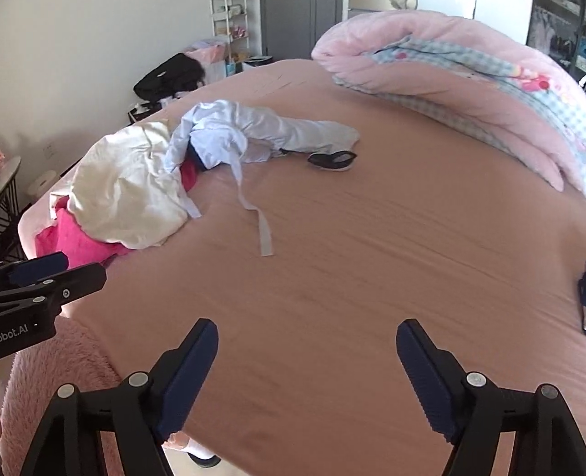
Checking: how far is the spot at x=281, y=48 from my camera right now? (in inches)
Somewhere near 94.1 in.
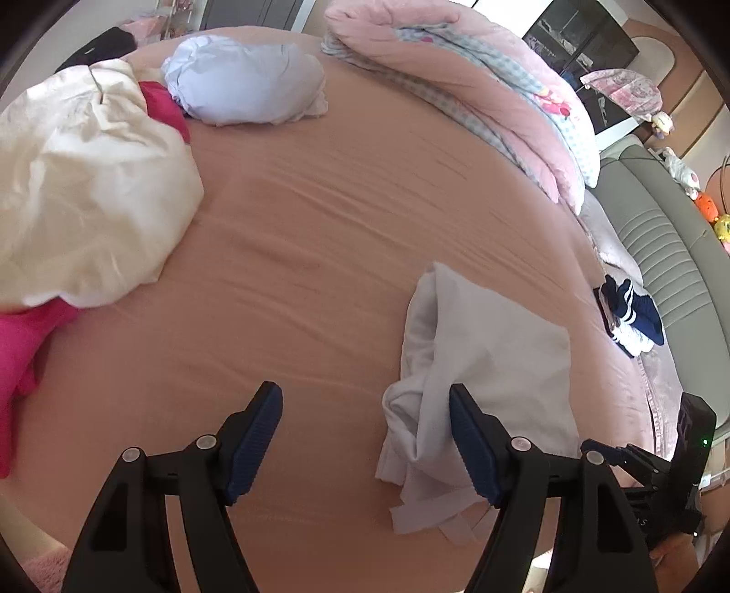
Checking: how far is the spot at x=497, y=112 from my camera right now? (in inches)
Somewhere near 20.3 in.
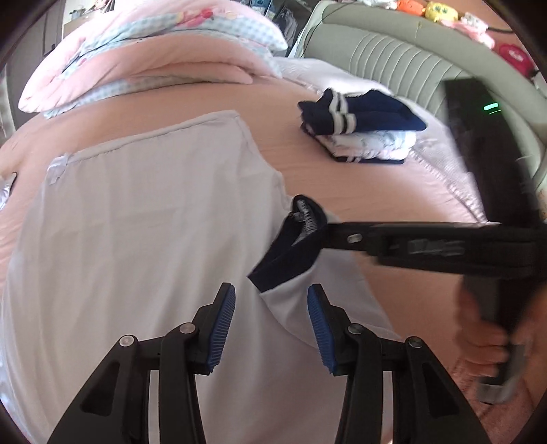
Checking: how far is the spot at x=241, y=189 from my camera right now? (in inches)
Somewhere near 7.9 in.
